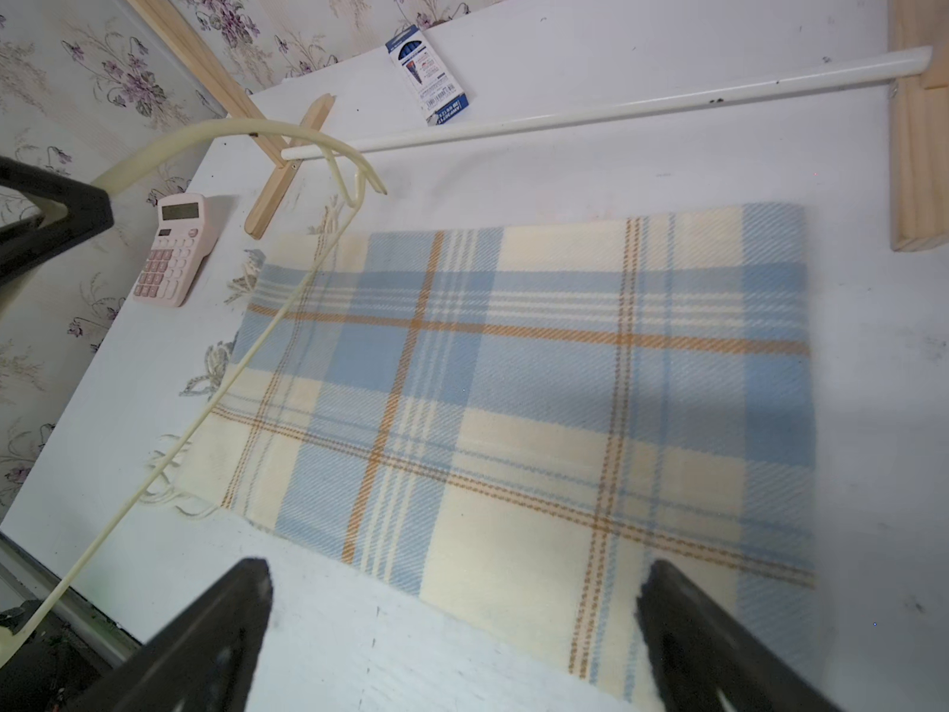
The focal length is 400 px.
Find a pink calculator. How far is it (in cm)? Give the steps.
Position in the image: (185, 241)
Edge pixels: (163, 306), (194, 193)
Size in the image = sqrt((194 - 163)^2 + (306 - 193)^2) = 117 px
Real size ≈ 14.6 cm
Distance = focal length * real size / size in the image = 400 * 14.6 / 117 = 49.9 cm
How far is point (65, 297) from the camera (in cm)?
58.6
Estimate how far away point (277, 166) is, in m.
0.53
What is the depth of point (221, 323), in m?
0.47
